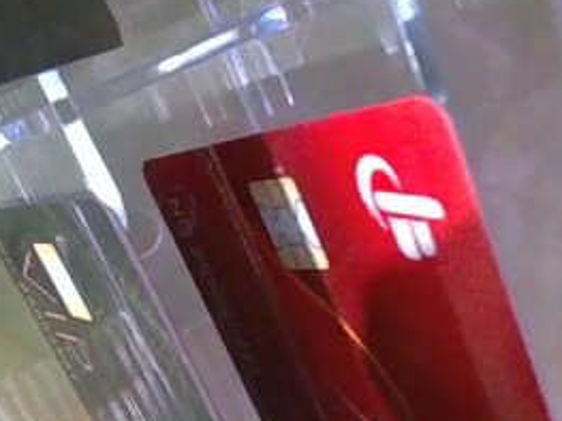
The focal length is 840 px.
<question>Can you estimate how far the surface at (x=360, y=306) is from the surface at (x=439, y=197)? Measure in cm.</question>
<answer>2.0 centimeters</answer>
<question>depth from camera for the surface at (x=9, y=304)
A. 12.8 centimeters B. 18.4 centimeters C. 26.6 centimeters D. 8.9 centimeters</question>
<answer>A.</answer>
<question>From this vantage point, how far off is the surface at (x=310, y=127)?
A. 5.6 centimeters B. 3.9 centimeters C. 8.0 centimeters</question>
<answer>C.</answer>
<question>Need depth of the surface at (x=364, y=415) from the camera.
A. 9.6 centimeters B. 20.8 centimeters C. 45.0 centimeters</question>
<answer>A.</answer>
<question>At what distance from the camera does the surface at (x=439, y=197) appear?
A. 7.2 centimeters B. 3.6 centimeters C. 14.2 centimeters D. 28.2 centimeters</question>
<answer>A.</answer>
